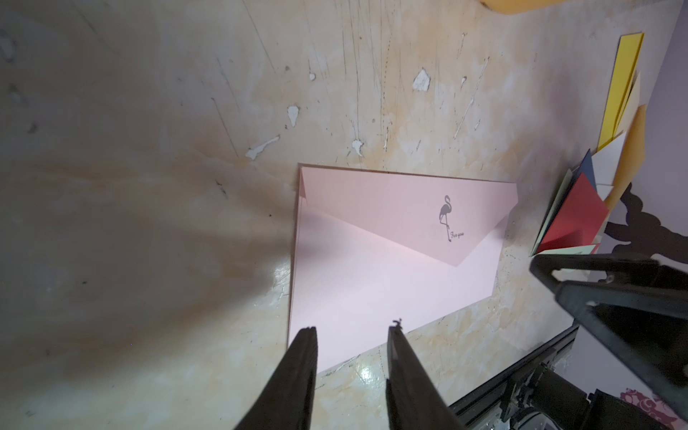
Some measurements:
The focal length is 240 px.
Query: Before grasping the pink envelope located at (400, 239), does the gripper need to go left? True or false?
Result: False
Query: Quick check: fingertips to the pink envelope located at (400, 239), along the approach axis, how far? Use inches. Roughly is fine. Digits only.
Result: 3
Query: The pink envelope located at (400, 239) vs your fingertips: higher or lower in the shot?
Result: Higher
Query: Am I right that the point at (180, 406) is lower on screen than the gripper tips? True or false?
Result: True
